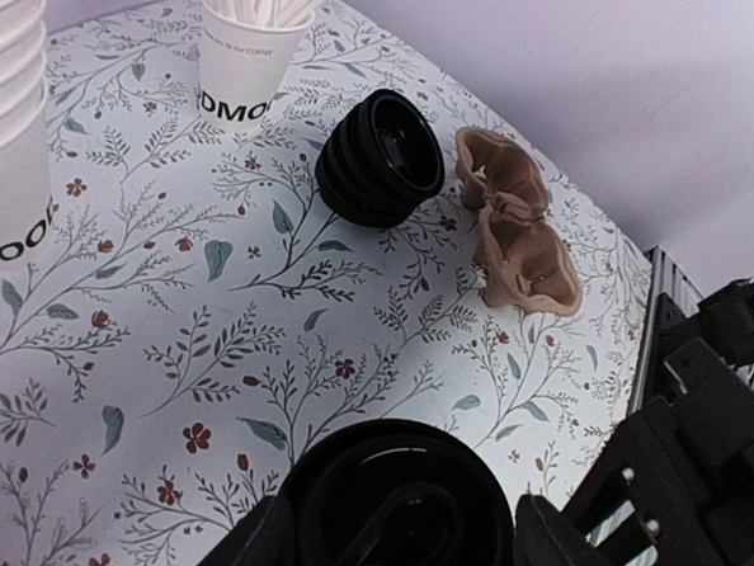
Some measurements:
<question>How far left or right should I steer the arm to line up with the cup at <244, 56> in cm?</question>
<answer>Left by 11.5 cm</answer>
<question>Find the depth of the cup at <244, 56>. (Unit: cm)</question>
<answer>About 26.3 cm</answer>
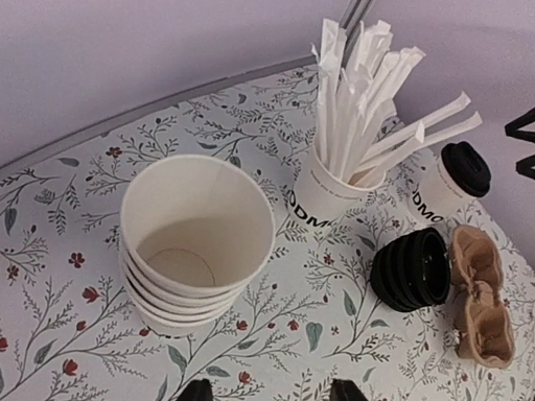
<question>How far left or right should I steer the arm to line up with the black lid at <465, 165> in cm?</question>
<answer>Right by 25.4 cm</answer>
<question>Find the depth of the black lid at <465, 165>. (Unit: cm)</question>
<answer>About 41.9 cm</answer>
